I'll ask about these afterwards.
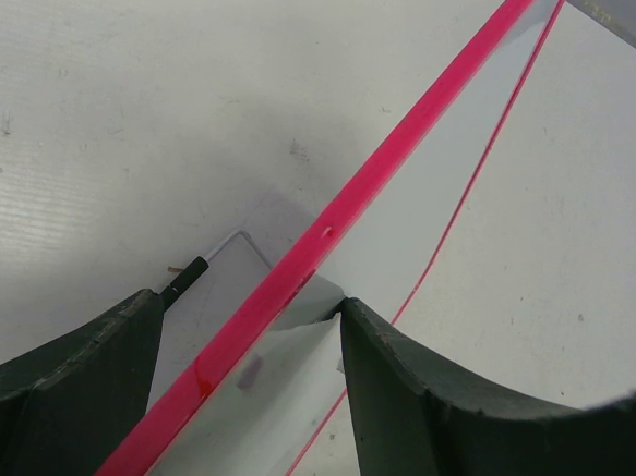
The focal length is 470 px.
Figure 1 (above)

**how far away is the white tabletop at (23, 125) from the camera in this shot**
around 9.6 inches

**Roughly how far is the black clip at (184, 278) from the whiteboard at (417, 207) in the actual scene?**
around 6.8 inches

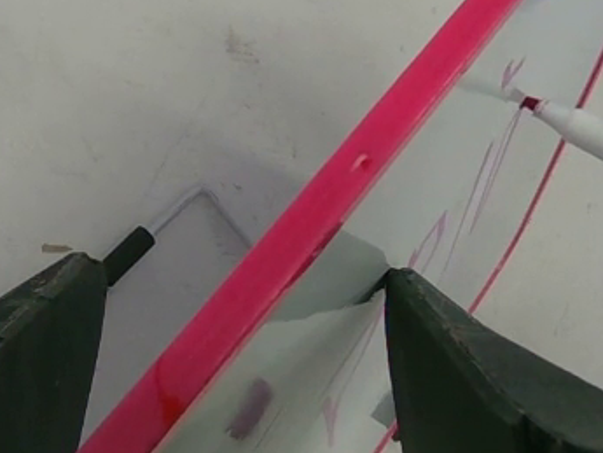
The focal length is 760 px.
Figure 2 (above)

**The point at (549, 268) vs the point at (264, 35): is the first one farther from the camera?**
yes

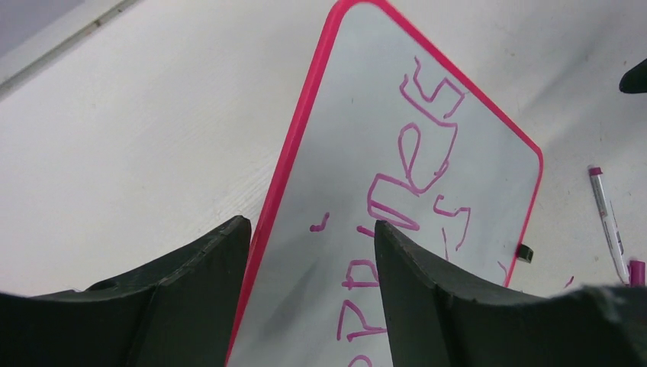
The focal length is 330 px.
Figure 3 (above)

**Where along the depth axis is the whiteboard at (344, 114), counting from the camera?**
around 6.7 inches

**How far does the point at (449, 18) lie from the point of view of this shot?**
around 13.9 inches

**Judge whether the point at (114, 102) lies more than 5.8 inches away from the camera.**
yes

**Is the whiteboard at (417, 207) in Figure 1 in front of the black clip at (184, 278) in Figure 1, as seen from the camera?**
yes

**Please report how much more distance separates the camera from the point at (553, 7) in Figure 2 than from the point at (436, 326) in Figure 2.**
around 1.3 inches

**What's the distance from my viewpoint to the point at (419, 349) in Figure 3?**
around 3.1 inches

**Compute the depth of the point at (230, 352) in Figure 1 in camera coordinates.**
around 3.4 inches

